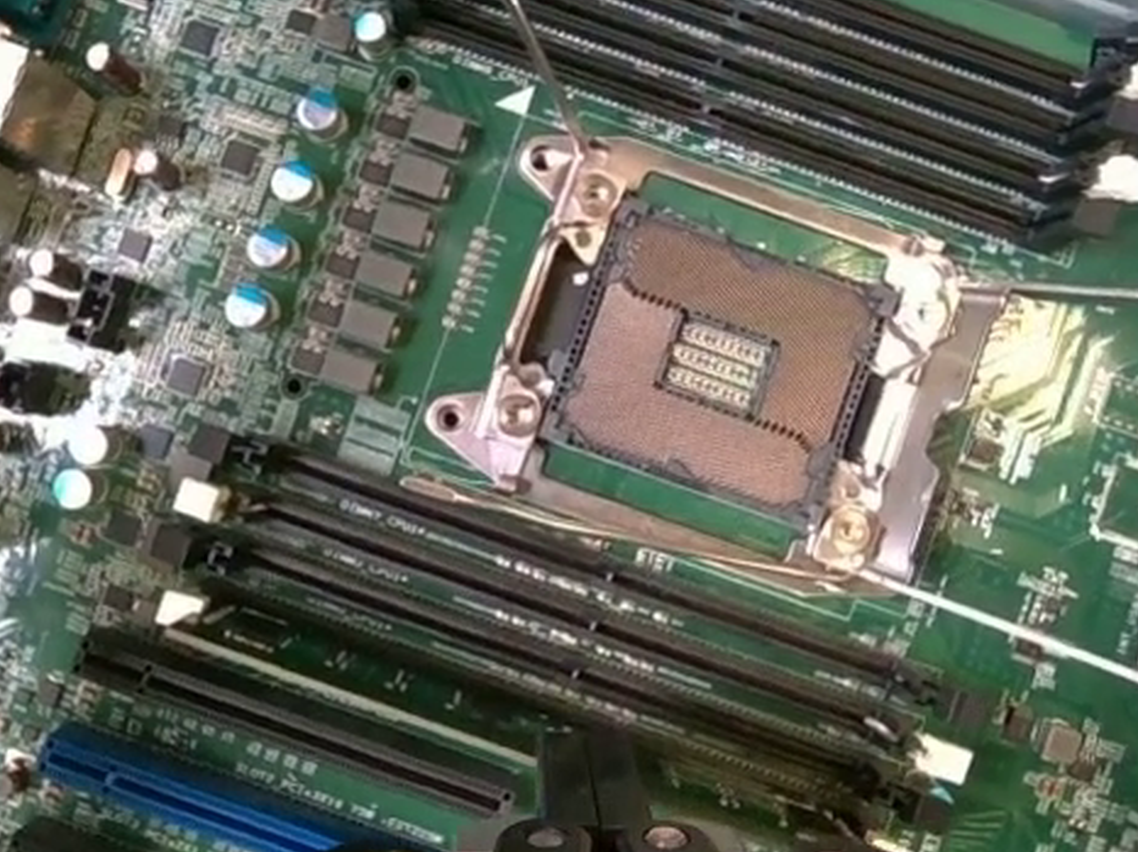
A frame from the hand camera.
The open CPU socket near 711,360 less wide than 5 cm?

nope

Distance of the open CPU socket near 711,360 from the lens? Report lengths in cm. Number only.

19.6

